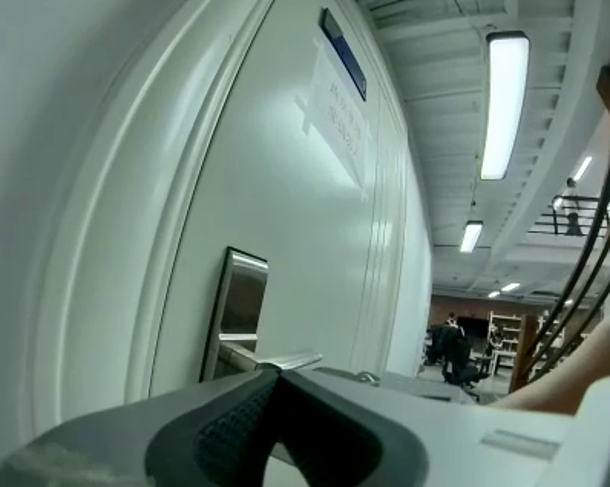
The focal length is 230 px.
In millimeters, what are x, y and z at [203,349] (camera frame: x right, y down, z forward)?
(-110, 119, 225)

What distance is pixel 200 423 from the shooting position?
0.176 feet

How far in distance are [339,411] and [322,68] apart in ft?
1.88

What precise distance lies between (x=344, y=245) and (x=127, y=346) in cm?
44.9

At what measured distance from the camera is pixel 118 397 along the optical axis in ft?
0.45

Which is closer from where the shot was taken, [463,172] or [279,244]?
[279,244]

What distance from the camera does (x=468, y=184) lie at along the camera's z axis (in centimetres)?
206.6

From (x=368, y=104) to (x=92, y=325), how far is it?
839mm

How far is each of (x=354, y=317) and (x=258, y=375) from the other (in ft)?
1.82

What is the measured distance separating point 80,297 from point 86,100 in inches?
6.02

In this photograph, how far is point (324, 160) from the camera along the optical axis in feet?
1.44

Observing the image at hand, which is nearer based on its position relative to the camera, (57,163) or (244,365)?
(57,163)

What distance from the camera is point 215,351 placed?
0.751 ft

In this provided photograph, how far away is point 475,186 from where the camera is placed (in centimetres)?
204.4

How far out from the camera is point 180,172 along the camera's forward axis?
0.19 m

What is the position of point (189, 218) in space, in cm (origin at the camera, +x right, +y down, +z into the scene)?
(-11.3, -2.6, 20.9)

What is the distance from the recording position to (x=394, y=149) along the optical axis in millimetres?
952

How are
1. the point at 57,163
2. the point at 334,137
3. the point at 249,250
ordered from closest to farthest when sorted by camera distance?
the point at 57,163 < the point at 249,250 < the point at 334,137

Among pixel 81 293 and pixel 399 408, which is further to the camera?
pixel 81 293

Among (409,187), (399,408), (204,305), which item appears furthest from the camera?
(409,187)

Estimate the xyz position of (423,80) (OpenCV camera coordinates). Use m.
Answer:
(0.758, -0.994, 1.216)

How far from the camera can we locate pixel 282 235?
338 millimetres

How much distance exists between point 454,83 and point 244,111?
1571 mm
